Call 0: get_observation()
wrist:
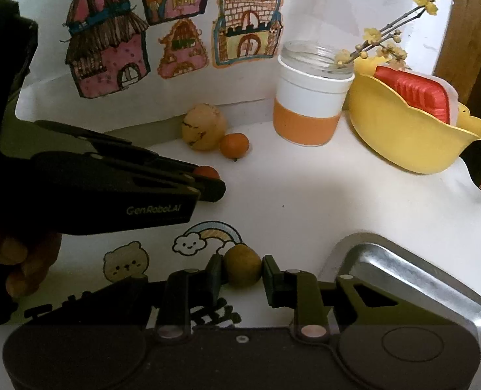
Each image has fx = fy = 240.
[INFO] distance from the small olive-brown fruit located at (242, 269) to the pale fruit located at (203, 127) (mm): 153
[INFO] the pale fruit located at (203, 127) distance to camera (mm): 233
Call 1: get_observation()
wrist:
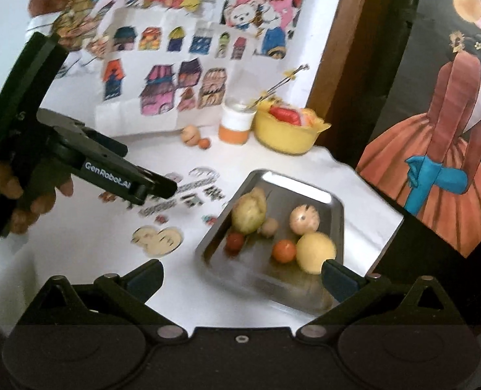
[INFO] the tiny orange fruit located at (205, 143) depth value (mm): 562
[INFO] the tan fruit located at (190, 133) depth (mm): 545
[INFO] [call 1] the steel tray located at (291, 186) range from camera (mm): 517
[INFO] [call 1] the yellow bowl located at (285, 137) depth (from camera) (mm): 596
